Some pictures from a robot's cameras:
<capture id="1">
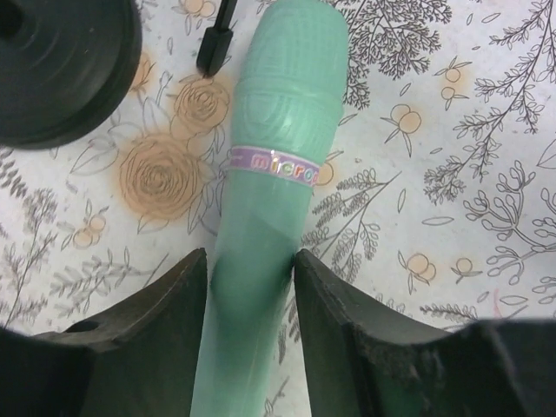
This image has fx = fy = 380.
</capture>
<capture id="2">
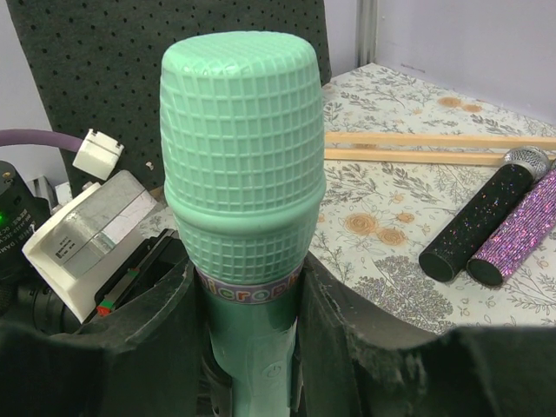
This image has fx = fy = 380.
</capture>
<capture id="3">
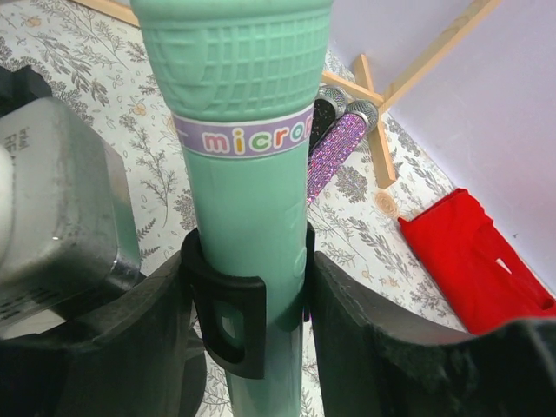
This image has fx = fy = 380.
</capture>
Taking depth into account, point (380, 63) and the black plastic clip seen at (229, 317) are 0.638 metres apart.
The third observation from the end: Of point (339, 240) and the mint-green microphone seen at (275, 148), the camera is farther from point (339, 240).
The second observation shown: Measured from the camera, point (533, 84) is 0.624 metres away.
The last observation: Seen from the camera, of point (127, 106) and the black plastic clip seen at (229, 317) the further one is point (127, 106).
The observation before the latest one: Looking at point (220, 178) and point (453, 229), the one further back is point (453, 229).
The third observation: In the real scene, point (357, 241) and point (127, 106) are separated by 0.306 metres, point to point.
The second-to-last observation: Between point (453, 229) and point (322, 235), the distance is 0.143 metres.
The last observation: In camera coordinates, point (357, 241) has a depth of 0.464 metres.
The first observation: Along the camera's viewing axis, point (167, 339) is 0.079 metres out.
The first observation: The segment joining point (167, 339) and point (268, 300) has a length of 0.070 metres.
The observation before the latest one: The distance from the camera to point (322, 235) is 0.467 metres.
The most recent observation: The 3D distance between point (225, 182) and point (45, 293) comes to 0.046 metres.
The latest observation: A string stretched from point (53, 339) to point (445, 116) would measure 0.676 metres.
